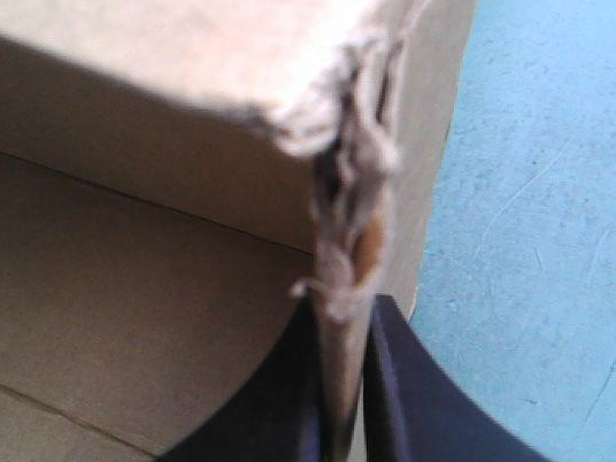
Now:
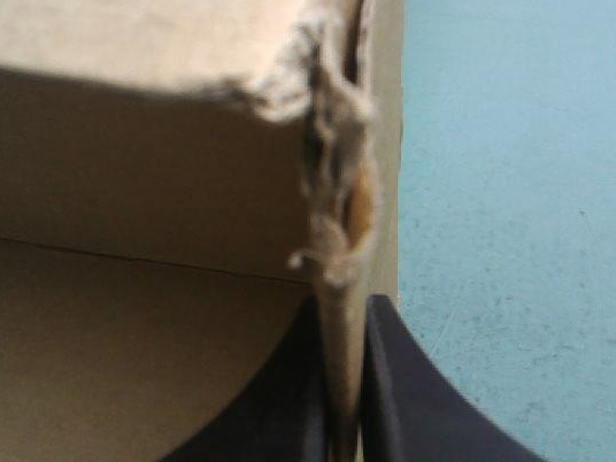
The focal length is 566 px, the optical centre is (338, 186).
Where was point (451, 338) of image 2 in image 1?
[567, 156]
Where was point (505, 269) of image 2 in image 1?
out of view
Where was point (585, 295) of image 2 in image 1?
out of view
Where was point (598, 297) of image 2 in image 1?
out of view
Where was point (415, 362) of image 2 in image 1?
on the gripper
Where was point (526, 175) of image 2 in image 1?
out of view
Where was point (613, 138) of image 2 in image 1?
out of view
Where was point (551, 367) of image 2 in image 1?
out of view
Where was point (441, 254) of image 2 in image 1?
[566, 95]
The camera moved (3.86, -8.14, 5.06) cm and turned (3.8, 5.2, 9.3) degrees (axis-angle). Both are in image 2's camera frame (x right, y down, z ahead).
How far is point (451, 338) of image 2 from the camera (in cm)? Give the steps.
Match in image 1: (567, 156)
Lens distortion: small
With the camera's turn undone = (567, 156) rotated by (-3.8, -5.2, -9.3) degrees = (504, 163)
Shift in y = 163 - 338 = -175 px
Pixels from centre = 163 - 186 = -23 px
Depth = (focal length * move down - pixels from centre * move ahead) / shift = (566 * (-8.14) - (-23) * 5.06) / (-175) = (-4607.24 - (-116.38)) / (-175) = -4490.86 / (-175) = 25.7 cm
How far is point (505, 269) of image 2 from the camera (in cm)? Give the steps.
Match in image 1: out of view, so can't triangulate
Estimated depth: about 27.9 cm
